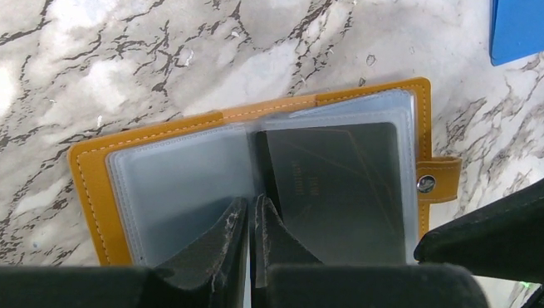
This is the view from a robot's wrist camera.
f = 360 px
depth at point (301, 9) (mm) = 155
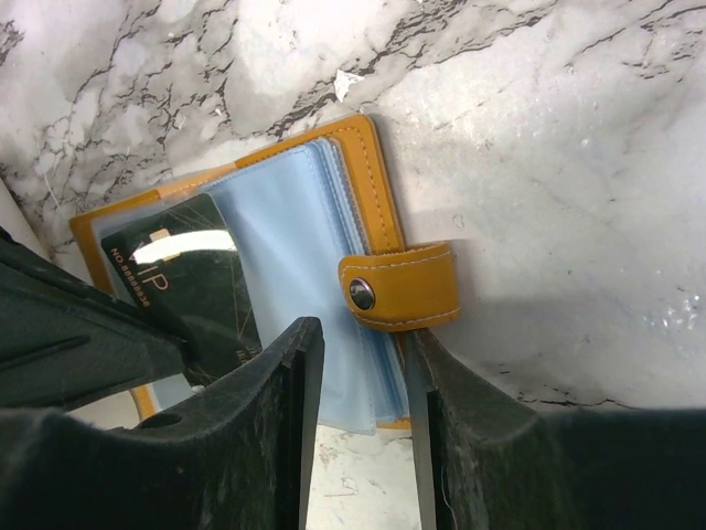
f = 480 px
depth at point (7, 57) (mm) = 251
